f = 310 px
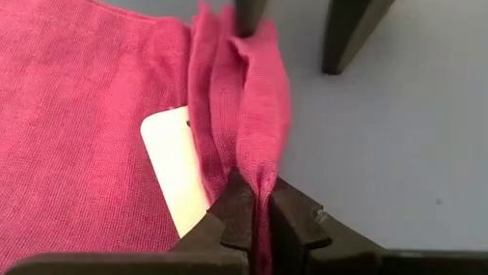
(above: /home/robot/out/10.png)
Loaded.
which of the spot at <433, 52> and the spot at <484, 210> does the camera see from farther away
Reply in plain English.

Seen from the camera, of the spot at <433, 52> and the spot at <484, 210> the further one is the spot at <433, 52>.

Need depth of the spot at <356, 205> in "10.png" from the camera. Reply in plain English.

The distance from the camera to the spot at <356, 205> in "10.png" is 4.5in.

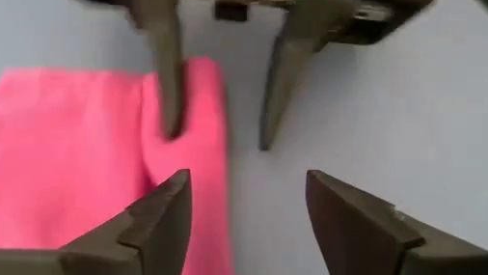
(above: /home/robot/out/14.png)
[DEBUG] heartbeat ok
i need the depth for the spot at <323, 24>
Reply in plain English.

The camera is separated from the spot at <323, 24> by 6.2in.

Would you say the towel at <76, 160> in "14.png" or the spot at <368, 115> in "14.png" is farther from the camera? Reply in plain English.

Ranking the towel at <76, 160> in "14.png" and the spot at <368, 115> in "14.png" by depth, the farther comes out as the spot at <368, 115> in "14.png".

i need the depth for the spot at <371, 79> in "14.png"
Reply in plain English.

The spot at <371, 79> in "14.png" is at a depth of 7.9in.

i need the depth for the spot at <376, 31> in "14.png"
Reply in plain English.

The distance from the camera to the spot at <376, 31> in "14.png" is 6.9in.

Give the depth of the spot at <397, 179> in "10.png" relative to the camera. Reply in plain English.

The distance from the camera to the spot at <397, 179> in "10.png" is 4.8in.

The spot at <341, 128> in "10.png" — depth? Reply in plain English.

The scene depth at the spot at <341, 128> in "10.png" is 4.9in.

